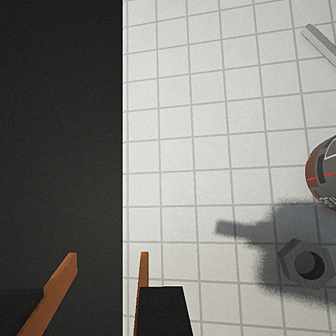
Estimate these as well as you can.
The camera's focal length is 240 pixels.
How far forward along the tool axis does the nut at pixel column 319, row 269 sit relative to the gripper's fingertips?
4.1 cm
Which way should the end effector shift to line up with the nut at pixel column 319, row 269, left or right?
right
